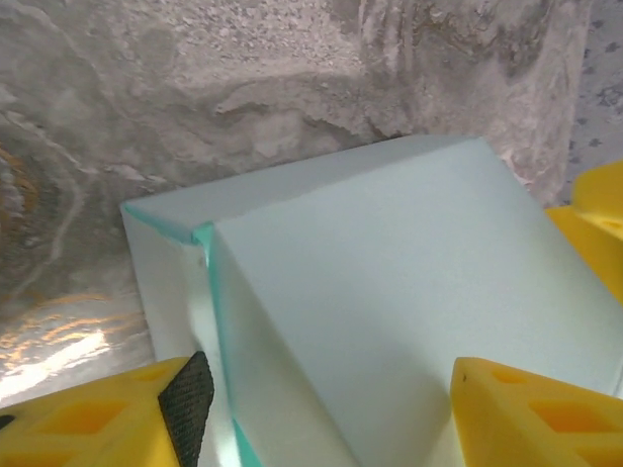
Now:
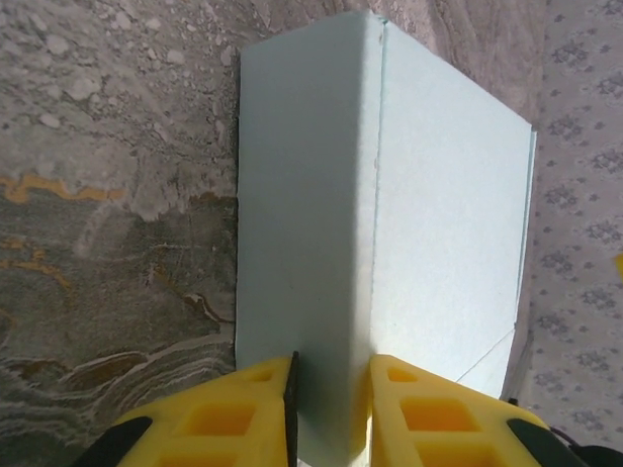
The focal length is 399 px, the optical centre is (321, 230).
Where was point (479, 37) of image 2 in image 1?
out of view
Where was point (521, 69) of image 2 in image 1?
out of view
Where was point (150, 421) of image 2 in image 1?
on the gripper
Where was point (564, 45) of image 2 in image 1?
out of view
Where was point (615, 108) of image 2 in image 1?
out of view
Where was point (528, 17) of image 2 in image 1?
out of view
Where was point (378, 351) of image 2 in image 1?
moved
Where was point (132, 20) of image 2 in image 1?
out of view
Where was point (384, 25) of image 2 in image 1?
moved
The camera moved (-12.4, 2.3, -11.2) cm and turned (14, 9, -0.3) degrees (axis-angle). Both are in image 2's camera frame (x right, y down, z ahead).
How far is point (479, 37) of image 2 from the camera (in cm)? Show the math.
Match in image 1: out of view, so can't triangulate
Estimated depth ≈ 29.5 cm
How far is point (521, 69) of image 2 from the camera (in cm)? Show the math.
Match in image 1: out of view, so can't triangulate
Estimated depth ≈ 45.0 cm
